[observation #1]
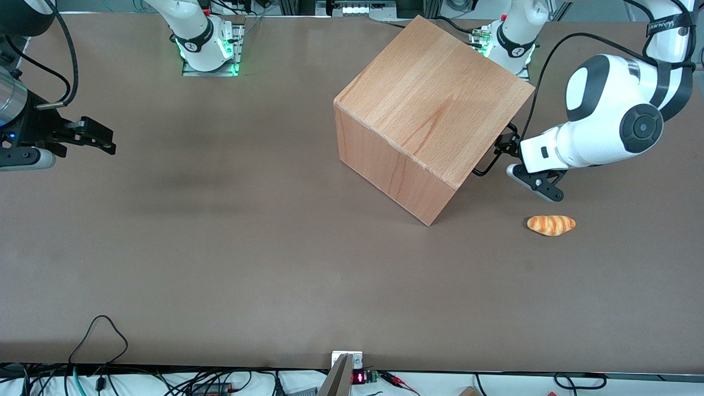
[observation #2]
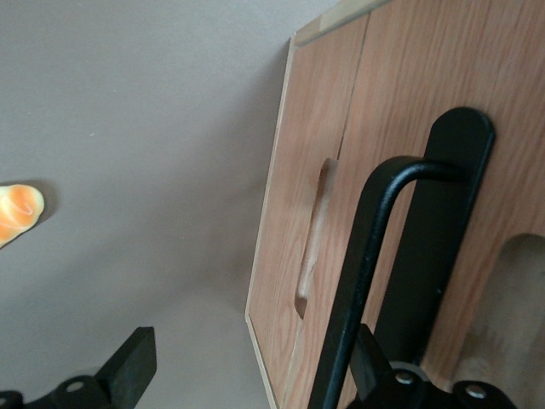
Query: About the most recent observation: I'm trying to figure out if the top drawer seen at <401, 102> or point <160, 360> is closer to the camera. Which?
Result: top drawer seen at <401, 102>
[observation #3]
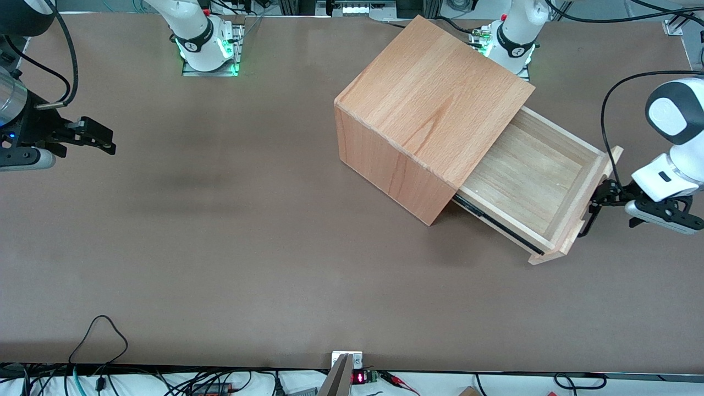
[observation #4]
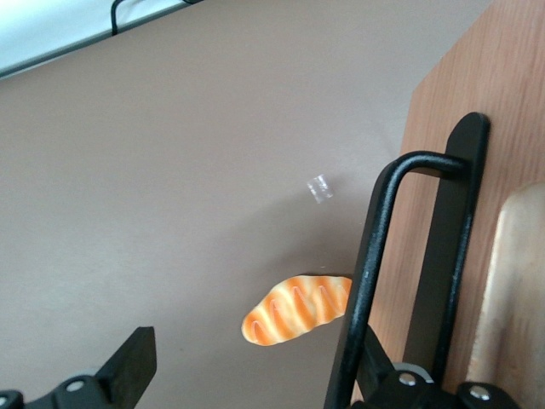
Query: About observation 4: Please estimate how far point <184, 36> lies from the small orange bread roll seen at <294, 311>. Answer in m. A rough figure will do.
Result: 0.37
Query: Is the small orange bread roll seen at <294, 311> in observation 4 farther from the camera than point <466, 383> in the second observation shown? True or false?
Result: true
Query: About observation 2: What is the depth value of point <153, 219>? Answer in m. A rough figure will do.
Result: 0.36
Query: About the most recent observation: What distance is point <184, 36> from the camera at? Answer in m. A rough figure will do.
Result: 0.42
